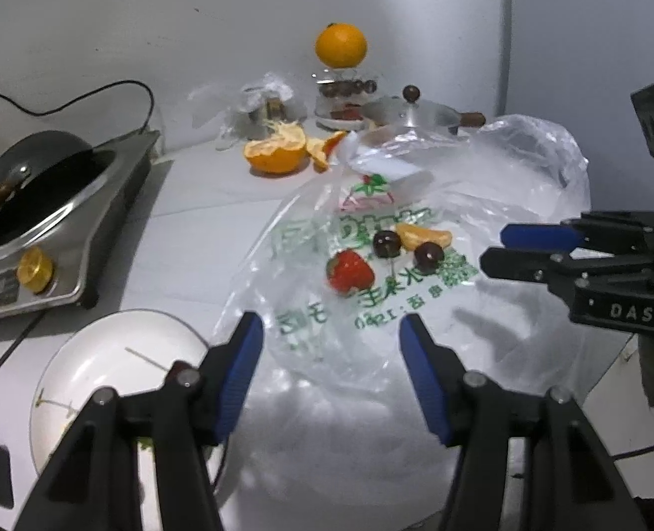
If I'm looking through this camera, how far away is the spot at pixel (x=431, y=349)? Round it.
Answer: It's roughly 9 centimetres from the lens.
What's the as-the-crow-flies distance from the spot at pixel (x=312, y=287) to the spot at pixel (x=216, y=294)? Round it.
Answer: Best guess: 9 centimetres.
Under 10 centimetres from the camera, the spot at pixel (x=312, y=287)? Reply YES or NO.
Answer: NO
